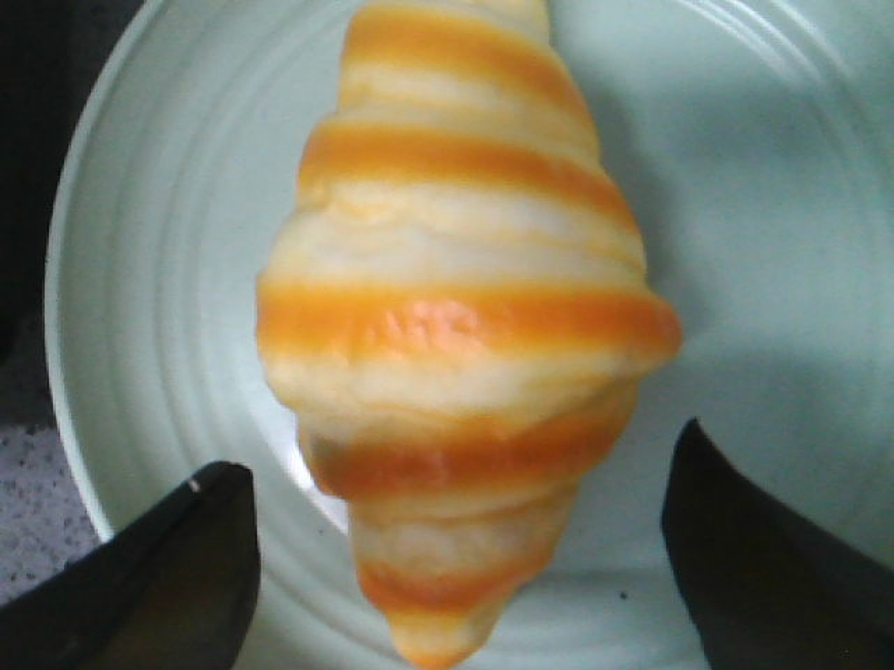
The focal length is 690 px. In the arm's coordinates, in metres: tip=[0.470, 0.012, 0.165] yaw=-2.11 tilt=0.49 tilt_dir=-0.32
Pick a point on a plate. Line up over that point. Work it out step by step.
Plate: pixel (746, 112)
Going straight down, the gripper lands at: (460, 506)
Error right in the image ≈ 0.063 m
Error up in the image ≈ 0.081 m
Image right, in the arm's axes = (cos(yaw), sin(yaw)) = (cos(-2.11), sin(-2.11)) = (-0.513, -0.858)
Image up, in the arm's axes = (-sin(yaw), cos(yaw)) = (0.858, -0.513)
Move = error right · image right + error up · image up = 0.063 · (-0.513, -0.858) + 0.081 · (0.858, -0.513) = (0.037, -0.096) m
New position = tip + move = (0.470, 0.012) + (0.037, -0.096) = (0.507, -0.084) m
Length of the move = √(0.037² + (-0.096)²) = 0.103 m
Lined up before moving (within 0.02 m)? 0.103 ≥ 0.02, so no
